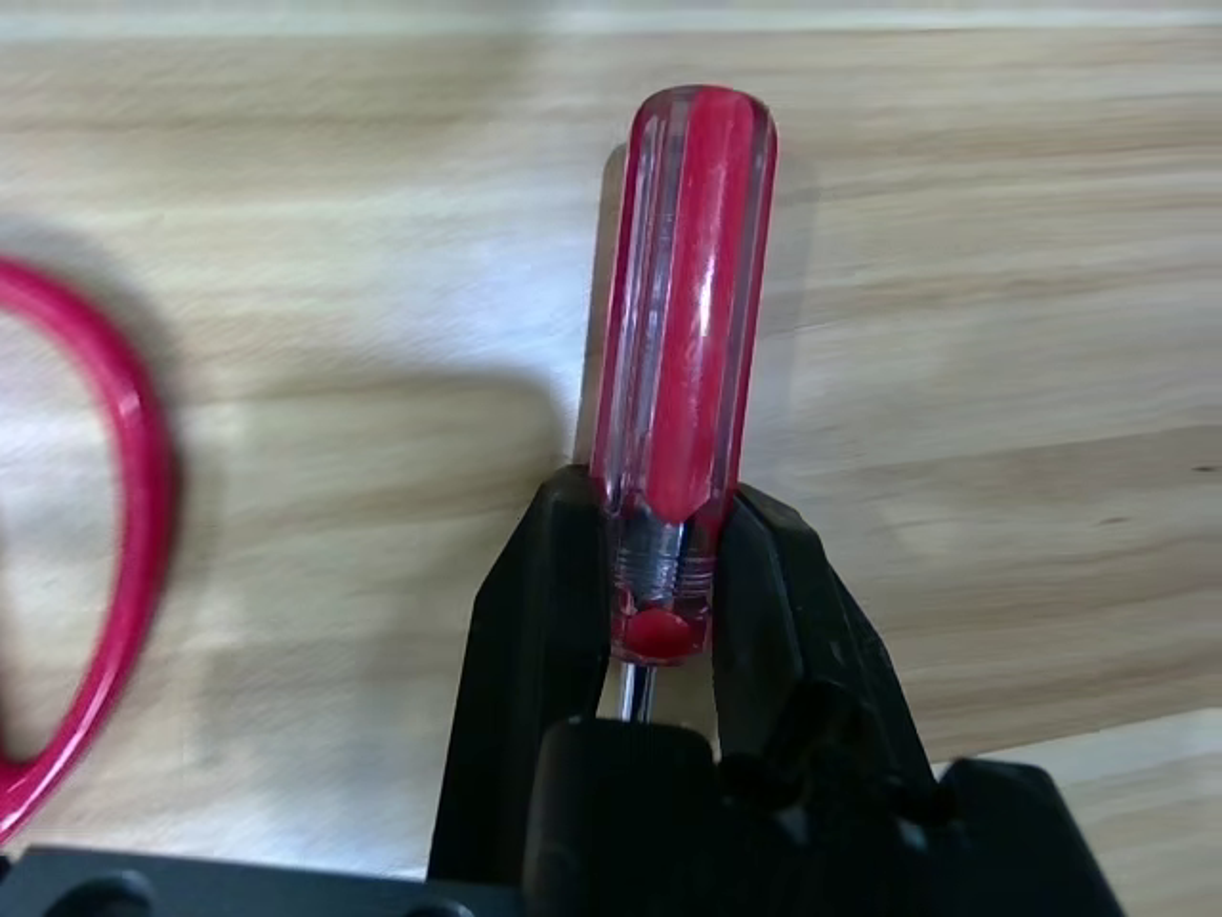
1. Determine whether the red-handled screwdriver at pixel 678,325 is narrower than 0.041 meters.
yes
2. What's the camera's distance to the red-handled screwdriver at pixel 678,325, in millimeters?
About 101 millimeters from the camera.
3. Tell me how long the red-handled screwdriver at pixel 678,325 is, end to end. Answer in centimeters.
I'd say 8.0 centimeters.
